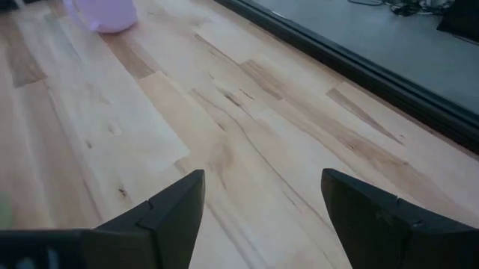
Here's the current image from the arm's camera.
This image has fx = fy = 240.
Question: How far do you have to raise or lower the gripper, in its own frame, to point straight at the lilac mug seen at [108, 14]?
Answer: Shift 10.0cm up.

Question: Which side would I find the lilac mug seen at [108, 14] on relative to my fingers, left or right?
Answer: Left for the lilac mug seen at [108, 14].

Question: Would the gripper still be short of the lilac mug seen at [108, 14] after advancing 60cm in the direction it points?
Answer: No

